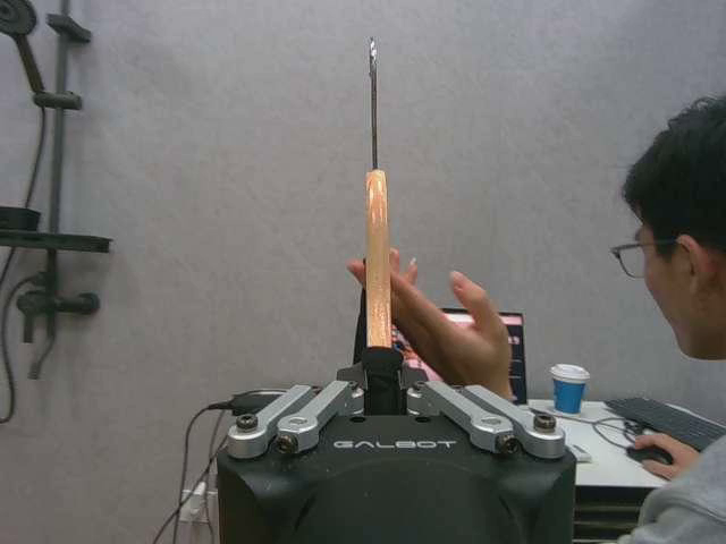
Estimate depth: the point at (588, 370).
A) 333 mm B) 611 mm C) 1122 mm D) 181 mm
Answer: C) 1122 mm
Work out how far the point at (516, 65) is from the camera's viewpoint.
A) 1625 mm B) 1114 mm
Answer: B) 1114 mm
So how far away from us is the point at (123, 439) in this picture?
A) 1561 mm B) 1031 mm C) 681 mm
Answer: B) 1031 mm
